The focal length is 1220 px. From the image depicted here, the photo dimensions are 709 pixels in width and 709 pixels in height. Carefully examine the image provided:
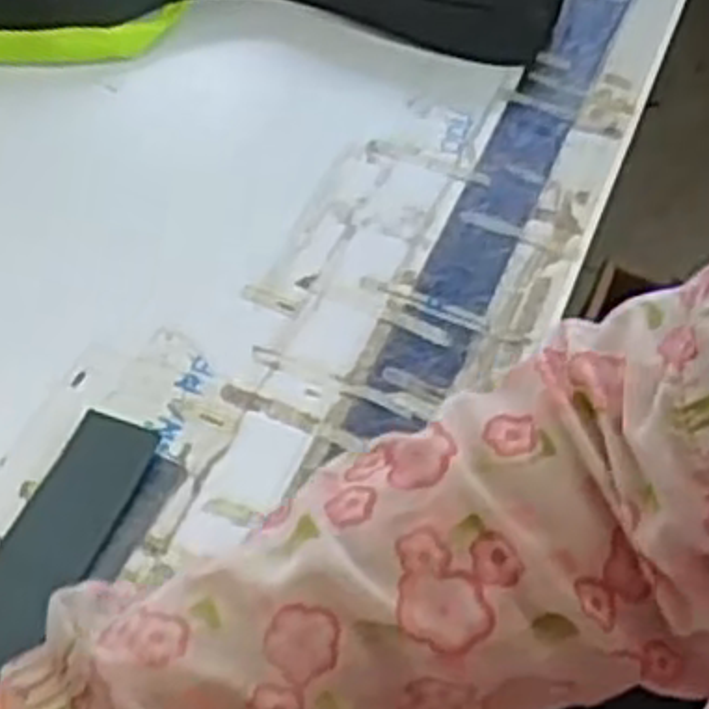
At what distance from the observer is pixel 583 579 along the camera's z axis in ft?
1.236

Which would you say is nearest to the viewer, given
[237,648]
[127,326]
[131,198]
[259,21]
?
[237,648]

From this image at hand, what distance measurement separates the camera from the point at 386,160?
0.710 metres

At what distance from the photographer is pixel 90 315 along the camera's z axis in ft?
1.969

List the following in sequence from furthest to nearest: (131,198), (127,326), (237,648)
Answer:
(131,198) > (127,326) > (237,648)

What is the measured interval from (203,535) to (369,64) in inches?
14.71

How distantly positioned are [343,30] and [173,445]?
34.1cm

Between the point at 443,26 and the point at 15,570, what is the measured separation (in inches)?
17.14

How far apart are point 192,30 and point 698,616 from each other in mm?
524

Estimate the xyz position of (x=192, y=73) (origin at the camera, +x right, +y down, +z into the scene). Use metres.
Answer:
(-0.101, -0.176, 0.750)

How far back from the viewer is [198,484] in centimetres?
56.0

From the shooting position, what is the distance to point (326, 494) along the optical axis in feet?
1.302

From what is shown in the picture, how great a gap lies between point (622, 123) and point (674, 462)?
0.438 m

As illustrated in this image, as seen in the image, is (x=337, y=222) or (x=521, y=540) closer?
(x=521, y=540)

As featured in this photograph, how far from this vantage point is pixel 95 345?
59.2cm

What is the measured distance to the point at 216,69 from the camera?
757 mm

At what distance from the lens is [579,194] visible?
71.7 centimetres

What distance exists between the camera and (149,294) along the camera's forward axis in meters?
0.619

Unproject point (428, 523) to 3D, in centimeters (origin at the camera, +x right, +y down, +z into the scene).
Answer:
(2.1, 5.0, 37.5)

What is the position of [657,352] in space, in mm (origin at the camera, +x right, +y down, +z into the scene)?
(88, -1, 380)

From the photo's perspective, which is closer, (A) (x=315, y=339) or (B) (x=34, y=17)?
(A) (x=315, y=339)

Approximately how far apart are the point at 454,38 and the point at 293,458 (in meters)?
0.320
